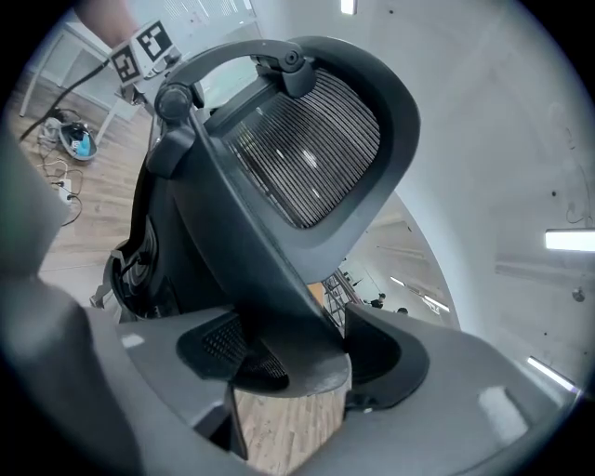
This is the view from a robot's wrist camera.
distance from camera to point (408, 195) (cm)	145
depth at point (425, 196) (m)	1.41
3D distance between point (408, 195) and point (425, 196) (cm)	27
